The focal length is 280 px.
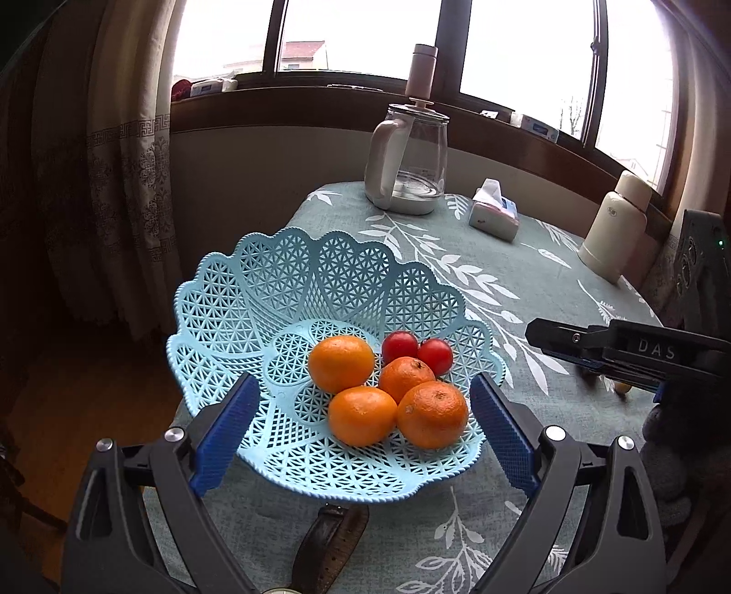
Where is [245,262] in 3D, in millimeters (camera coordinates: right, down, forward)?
(-92, -29, 206)

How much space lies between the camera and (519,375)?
0.23 m

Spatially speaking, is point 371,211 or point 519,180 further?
point 519,180

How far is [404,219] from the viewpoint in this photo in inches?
17.90

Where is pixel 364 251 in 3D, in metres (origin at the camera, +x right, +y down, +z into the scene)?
(0.002, -0.045, 0.259)

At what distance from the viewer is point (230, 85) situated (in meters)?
0.59

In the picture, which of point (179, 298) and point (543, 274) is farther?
point (543, 274)

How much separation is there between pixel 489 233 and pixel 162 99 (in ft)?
3.04

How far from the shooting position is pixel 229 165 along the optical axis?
69.7 centimetres

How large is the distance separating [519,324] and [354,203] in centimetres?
32.5

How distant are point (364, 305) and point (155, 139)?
81.7cm

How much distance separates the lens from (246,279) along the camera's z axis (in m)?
0.21

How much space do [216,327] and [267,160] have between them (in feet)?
2.23

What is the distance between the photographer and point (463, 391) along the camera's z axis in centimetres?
18.0

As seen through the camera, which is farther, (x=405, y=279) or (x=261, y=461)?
(x=405, y=279)

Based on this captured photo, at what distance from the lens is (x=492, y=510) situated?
134 mm

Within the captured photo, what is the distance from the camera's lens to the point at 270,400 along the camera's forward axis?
0.17 metres
